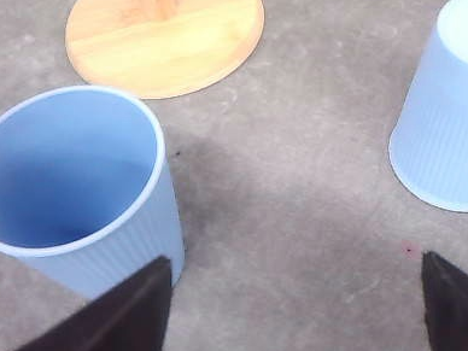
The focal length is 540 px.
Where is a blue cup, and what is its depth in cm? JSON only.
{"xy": [66, 186], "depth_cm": 28.2}
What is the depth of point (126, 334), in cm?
9.6
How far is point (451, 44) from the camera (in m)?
0.255
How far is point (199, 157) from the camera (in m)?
0.355
